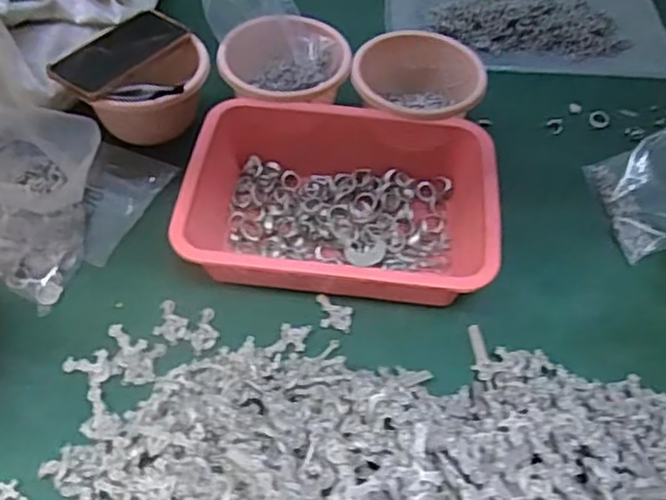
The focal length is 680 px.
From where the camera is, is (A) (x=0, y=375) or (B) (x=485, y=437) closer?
(B) (x=485, y=437)

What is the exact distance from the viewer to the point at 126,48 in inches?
35.90

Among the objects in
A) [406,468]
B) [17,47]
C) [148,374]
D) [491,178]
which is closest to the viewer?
[406,468]

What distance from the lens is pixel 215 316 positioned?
2.185 ft

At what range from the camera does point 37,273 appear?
67.1 cm

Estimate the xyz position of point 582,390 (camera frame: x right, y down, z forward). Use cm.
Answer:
(21.8, 12.3, 59.8)

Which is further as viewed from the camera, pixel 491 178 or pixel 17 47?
pixel 17 47

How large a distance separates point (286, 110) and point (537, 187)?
0.981 feet

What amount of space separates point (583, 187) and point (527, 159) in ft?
0.234

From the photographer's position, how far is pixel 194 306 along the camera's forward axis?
671mm

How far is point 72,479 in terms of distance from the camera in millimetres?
534

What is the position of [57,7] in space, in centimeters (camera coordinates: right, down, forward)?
(-31.8, -27.9, 78.9)

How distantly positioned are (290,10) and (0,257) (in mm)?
437

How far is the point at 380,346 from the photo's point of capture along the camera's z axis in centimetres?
65.3

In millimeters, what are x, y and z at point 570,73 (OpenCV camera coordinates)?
(329, -244, 948)

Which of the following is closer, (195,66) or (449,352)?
(449,352)

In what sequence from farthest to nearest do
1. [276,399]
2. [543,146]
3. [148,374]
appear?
[543,146] > [148,374] > [276,399]

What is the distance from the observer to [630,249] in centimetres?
73.9

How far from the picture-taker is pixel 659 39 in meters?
1.034

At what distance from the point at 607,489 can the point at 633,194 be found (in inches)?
15.98

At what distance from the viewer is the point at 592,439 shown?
1.670ft

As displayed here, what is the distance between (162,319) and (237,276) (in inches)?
3.24

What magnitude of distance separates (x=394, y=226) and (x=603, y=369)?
25.0cm
